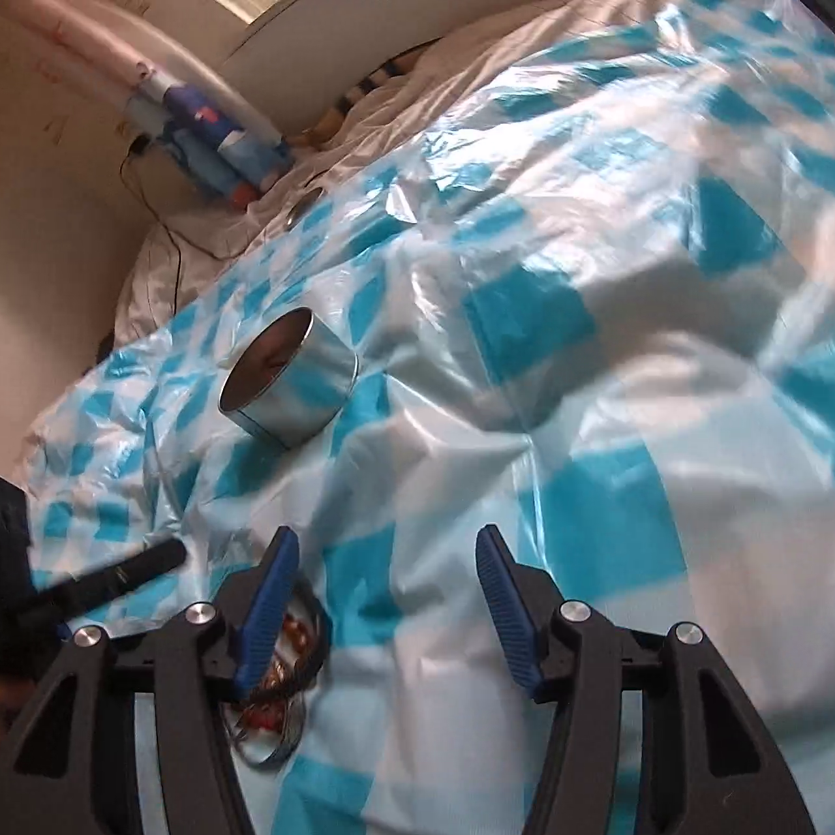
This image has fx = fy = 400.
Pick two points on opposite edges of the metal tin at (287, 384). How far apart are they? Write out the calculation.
Real size ≈ 9.0 cm
Opposite edges: (244, 428), (336, 335)
Size in the image = √((336 - 244)² + (428 - 335)²) = 131 px
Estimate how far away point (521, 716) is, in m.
0.09
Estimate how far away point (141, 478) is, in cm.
44.3
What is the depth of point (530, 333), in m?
0.17
